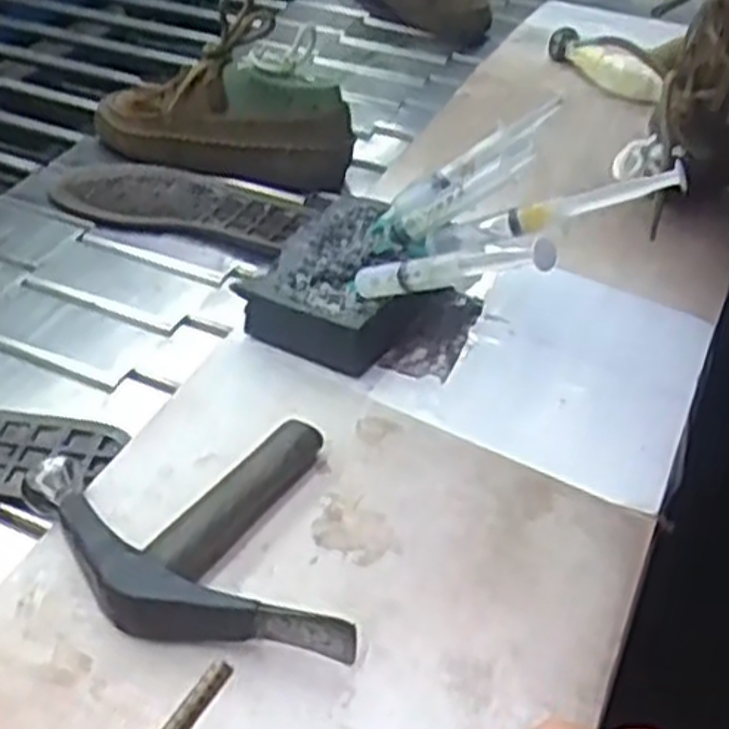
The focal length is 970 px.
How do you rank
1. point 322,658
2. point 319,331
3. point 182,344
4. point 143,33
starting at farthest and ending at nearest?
point 143,33 → point 182,344 → point 319,331 → point 322,658

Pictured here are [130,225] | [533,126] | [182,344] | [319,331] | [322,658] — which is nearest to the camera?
[322,658]

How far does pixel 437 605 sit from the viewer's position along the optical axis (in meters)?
0.420

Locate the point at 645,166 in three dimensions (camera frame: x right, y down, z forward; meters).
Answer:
(0.183, -0.130, 0.640)

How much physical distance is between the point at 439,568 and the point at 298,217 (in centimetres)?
38.3

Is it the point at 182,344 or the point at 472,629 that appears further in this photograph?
the point at 182,344

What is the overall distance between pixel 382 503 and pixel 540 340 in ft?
0.504

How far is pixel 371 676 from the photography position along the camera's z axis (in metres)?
0.392

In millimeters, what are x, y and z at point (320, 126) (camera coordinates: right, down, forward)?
(-35, -190, 769)

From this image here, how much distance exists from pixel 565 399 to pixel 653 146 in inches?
7.96

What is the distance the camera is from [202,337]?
63.7 centimetres

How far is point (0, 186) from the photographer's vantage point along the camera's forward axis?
0.827 meters

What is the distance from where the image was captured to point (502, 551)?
1.469 ft

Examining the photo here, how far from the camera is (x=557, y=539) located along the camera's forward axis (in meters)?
0.453

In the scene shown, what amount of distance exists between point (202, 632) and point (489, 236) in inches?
10.47

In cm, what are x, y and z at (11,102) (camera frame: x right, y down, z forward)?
(-36.4, -27.0, 98.5)

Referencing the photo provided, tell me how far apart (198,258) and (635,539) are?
0.388 m

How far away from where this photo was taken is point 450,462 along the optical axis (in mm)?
487

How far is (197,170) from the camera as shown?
80.2cm

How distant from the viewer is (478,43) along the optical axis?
106.1 centimetres

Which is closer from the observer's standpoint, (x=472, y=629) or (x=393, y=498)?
(x=472, y=629)

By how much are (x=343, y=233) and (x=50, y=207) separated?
29.8 centimetres

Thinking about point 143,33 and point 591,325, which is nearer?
point 591,325
